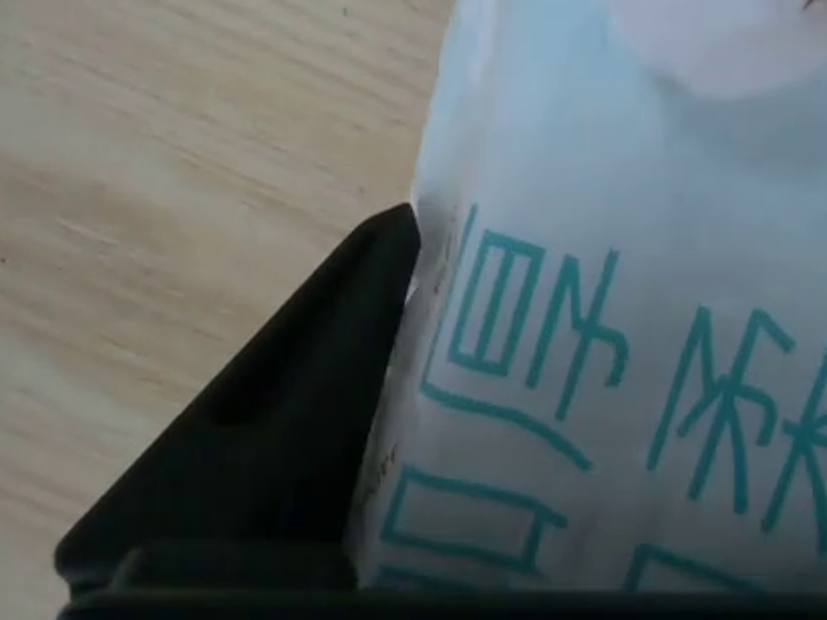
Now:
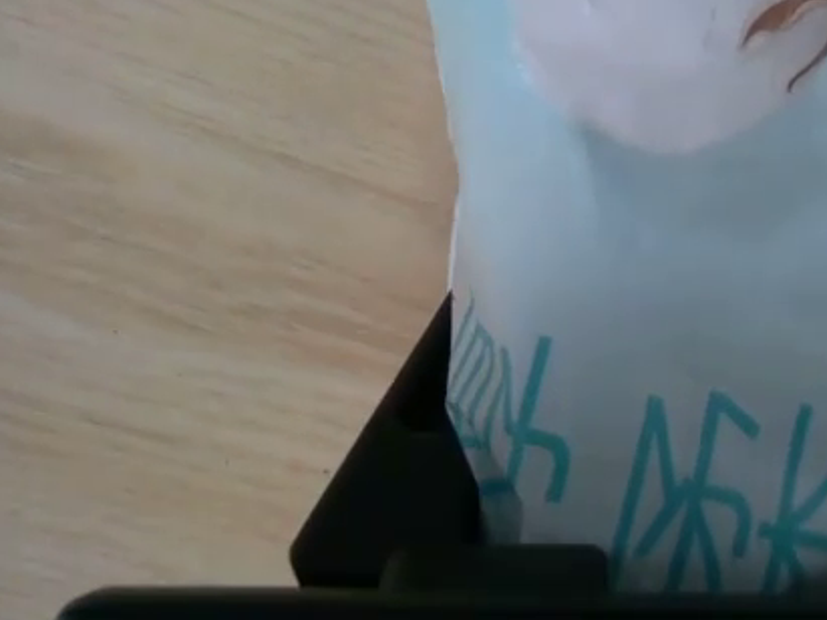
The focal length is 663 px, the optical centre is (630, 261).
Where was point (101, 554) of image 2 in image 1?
out of view
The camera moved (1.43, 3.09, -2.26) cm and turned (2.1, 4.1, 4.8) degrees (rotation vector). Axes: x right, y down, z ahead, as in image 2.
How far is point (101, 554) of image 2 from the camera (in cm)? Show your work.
In image 1: out of view, so can't triangulate
Depth by eye ≈ 17.2 cm
